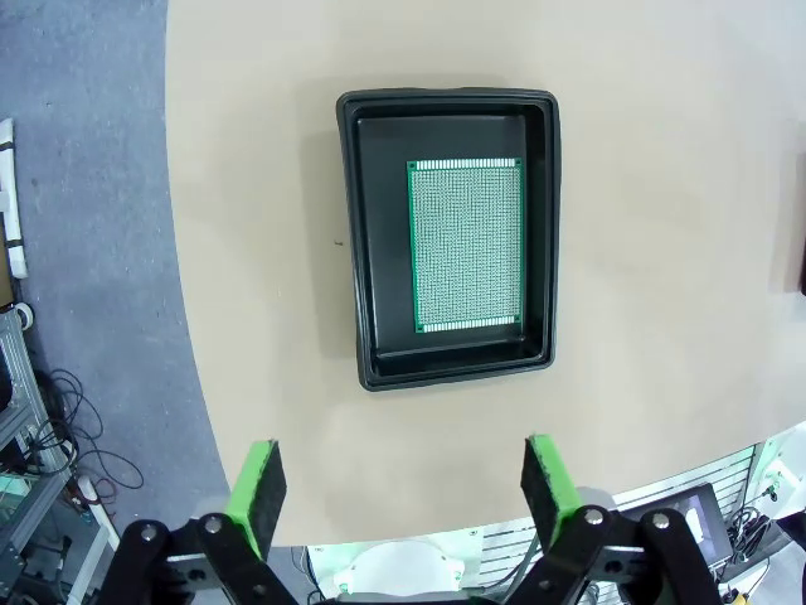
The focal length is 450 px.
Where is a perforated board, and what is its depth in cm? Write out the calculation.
Position in the image: (465, 246)
Edges: (464, 159), (472, 328)
Apparent span = √((472 − 464)² + (328 − 159)²) = 169 px
Real span ≈ 11.9 cm
Depth = focal length × real span ÷ apparent span = 450 × 11.9 ÷ 169 = 31.7 cm
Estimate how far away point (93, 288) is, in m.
1.083
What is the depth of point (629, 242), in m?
0.326
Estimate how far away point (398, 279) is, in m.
0.307
